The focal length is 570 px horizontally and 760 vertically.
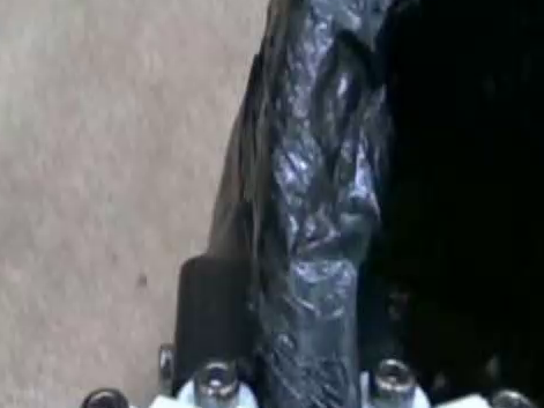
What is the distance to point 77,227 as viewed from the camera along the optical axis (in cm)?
35.7

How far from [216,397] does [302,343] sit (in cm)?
1.6

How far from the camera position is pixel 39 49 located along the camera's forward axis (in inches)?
15.31

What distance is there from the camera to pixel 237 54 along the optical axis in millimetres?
431

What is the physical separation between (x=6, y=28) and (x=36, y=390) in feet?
0.641

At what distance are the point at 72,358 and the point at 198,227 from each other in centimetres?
10.5

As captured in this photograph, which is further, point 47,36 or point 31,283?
point 47,36

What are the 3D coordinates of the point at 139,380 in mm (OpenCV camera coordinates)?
(-82, 82, 336)

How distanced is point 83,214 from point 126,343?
0.233 feet

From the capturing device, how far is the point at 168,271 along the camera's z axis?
1.197 feet

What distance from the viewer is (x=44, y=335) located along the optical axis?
1.081 feet

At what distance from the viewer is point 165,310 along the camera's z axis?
14.03 inches

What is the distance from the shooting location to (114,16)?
414 mm

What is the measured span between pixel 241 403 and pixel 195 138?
31.6 centimetres

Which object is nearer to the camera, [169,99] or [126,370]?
[126,370]

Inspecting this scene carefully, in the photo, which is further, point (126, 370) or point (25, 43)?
point (25, 43)

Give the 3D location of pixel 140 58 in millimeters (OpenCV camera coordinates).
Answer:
(-96, -79, 408)

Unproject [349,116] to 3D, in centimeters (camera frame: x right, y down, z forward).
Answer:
(1.4, -1.2, 10.9)

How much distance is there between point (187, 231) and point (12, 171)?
11.9 cm

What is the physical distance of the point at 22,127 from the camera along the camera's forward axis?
36.7 cm

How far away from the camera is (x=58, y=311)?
1.103 feet
